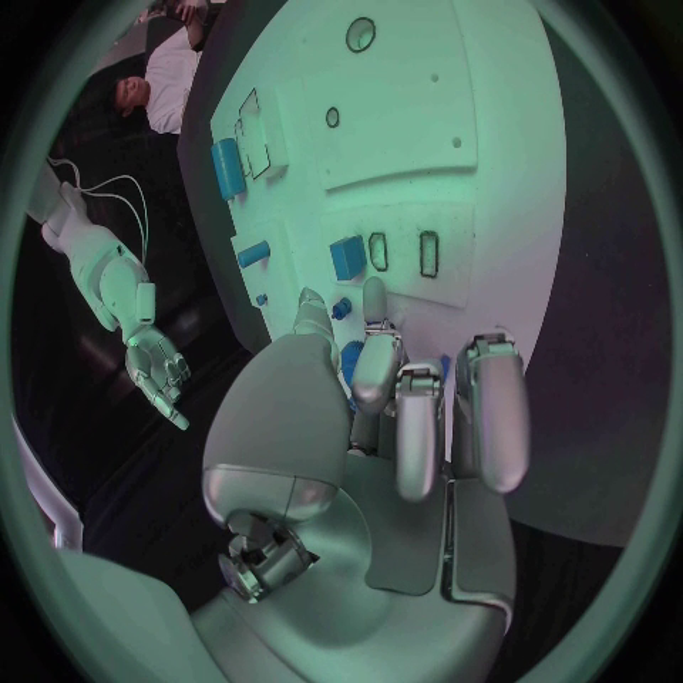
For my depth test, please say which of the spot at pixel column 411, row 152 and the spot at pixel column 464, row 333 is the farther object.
The spot at pixel column 464, row 333
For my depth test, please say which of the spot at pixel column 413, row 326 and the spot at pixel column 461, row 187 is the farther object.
The spot at pixel column 413, row 326
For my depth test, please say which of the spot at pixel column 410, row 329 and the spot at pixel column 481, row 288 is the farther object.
The spot at pixel column 410, row 329
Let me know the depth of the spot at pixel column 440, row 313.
~0.130 metres
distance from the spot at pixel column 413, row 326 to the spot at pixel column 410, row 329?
~0.004 metres
